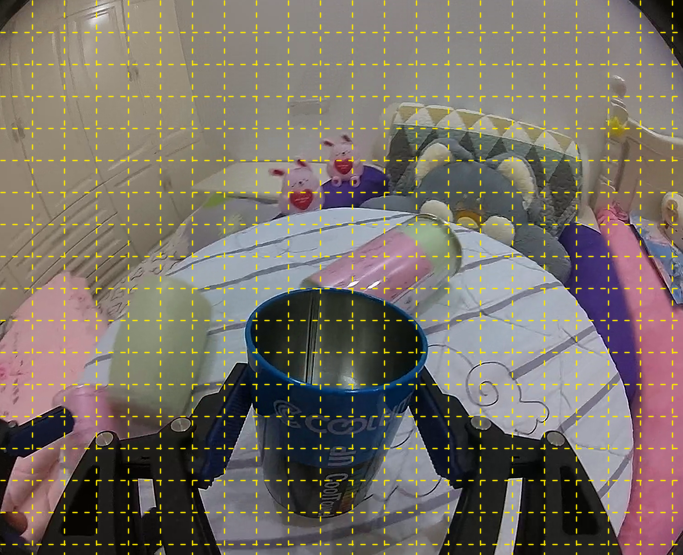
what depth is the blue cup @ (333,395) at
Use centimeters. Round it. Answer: 7 centimeters
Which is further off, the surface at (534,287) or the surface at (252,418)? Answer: the surface at (534,287)
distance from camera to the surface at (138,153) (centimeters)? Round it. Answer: 125 centimeters
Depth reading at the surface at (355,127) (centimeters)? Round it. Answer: 110 centimeters
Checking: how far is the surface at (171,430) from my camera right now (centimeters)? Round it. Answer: 6 centimeters
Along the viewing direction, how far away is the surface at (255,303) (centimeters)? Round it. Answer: 26 centimeters
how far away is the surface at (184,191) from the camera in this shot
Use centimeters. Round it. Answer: 163 centimeters
